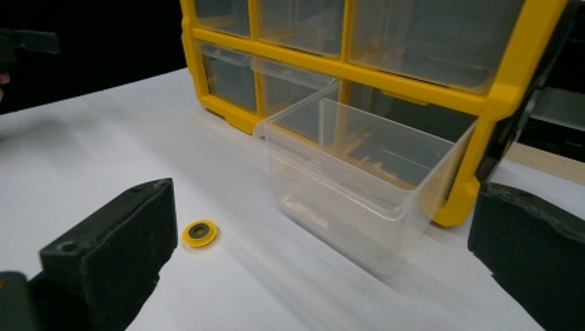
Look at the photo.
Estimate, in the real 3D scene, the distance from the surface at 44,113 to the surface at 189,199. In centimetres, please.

I get 35.3 cm.

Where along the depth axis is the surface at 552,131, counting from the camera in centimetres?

138.1 cm or so.

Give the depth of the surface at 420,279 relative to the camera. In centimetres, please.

About 22.5 cm from the camera.

